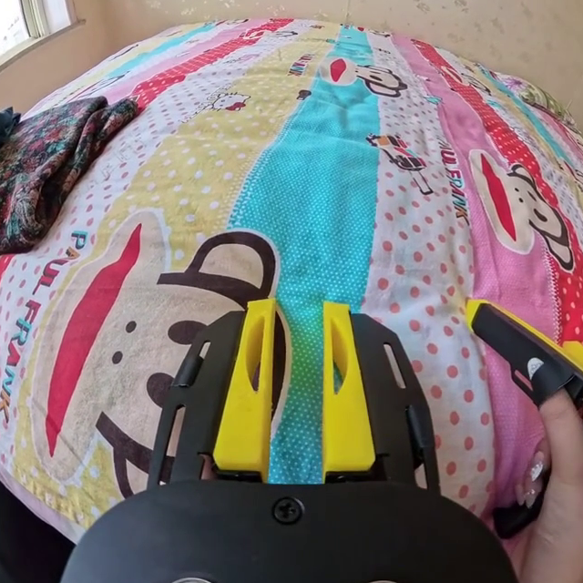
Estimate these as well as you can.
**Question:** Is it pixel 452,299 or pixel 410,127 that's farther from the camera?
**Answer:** Pixel 410,127

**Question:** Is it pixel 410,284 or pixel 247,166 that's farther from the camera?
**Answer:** Pixel 247,166

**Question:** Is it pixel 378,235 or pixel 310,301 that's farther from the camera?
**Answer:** Pixel 378,235

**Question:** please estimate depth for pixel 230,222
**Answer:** 18.2 cm

